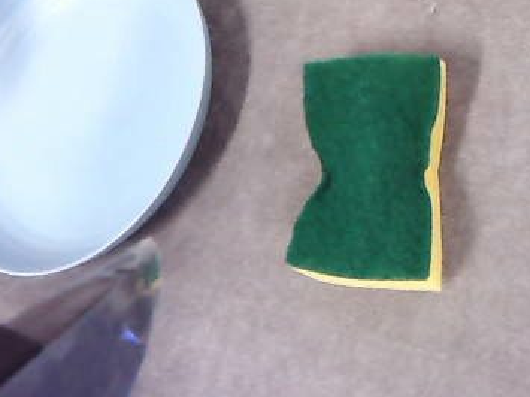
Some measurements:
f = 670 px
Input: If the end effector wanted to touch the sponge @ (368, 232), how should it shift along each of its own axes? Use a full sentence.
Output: In the end effector's own frame, reaching the sponge @ (368, 232) takes a move of 0.005 meters right, 0.070 meters down and 0.136 meters forward.
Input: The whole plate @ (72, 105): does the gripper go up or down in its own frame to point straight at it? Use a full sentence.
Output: In the gripper's frame, pointing straight at the whole plate @ (72, 105) requires the gripper to move down.
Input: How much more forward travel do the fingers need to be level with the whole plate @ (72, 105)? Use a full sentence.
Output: Moving straight along its axis, the tool tip reaches the level of the whole plate @ (72, 105) after 0.268 meters.
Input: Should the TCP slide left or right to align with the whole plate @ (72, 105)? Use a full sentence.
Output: To reach the whole plate @ (72, 105), the hand has to go left.
